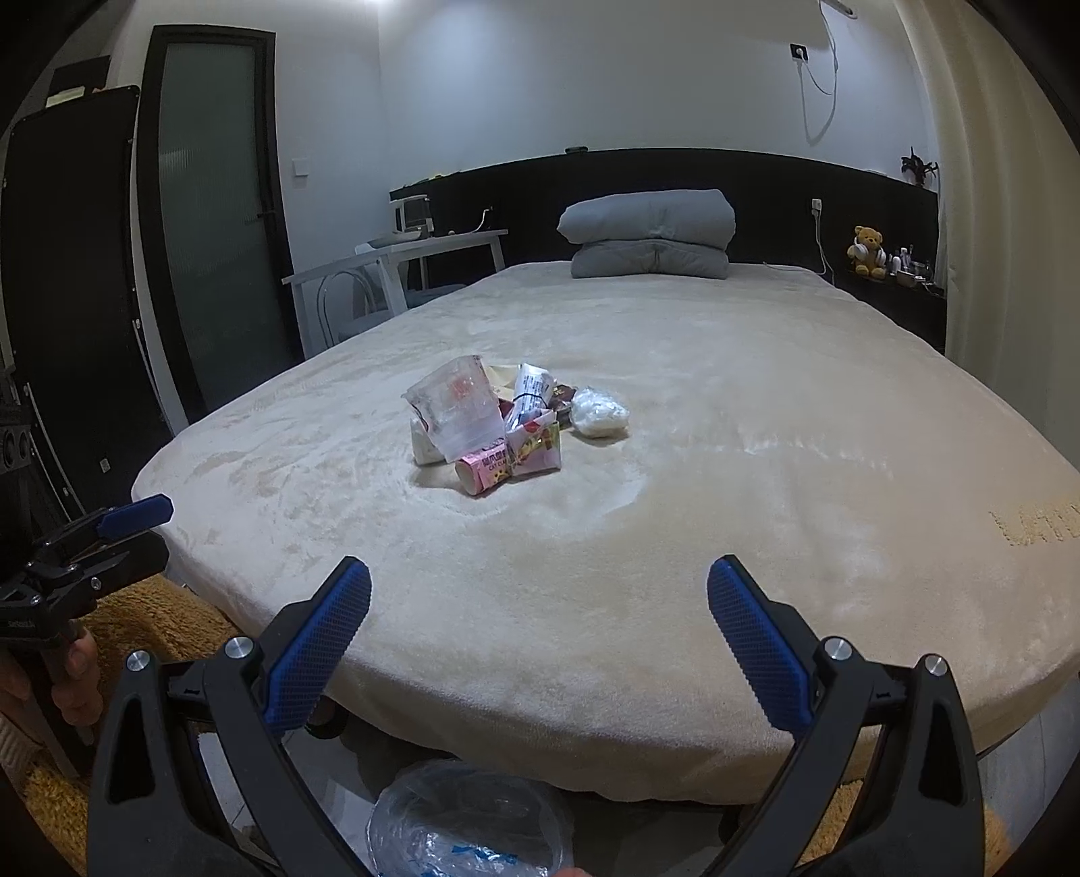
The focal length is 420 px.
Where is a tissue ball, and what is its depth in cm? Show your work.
Location: (598, 412)
Opposite edges: (568, 407), (628, 423)
Apparent span = √((628 - 568)² + (423 - 407)²) = 62 px
Actual span ≈ 6.2 cm
Distance from the camera = focal length × actual span / apparent span = 420 × 6.2 / 62 = 42.0 cm
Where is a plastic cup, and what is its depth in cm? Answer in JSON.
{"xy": [453, 412], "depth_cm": 33.5}
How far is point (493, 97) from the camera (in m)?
1.621
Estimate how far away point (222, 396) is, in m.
1.278
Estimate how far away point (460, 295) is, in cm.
137.3
